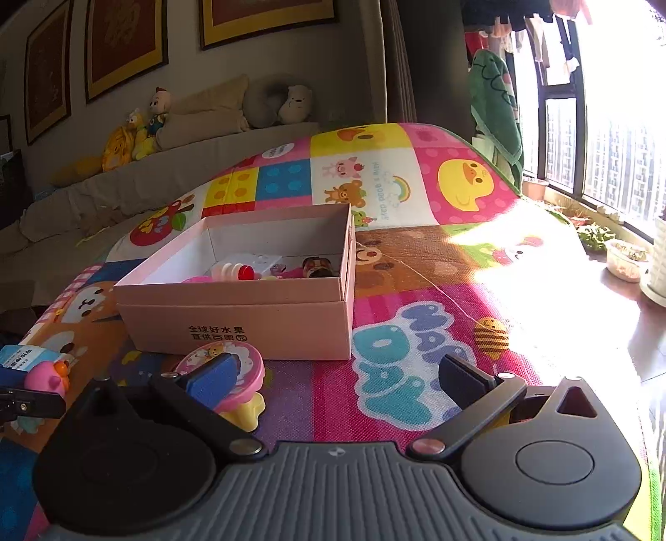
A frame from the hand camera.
Comparing how far the point at [559, 187] and the point at [161, 237] are from the camera, the nearer is the point at [161, 237].
From where the picture was taken, the point at [454, 194] is about 0.52 m away.
Measured point to point, the point at [324, 254] and the point at [559, 187] are 2.93 m apart.
Between the point at [317, 412] and the point at [463, 111], the one closer to the camera is the point at [317, 412].
The point at [454, 194] and the point at [161, 237] are 0.53 m apart.
Of the point at [113, 251] and the point at [324, 254], nearest the camera position is the point at [324, 254].
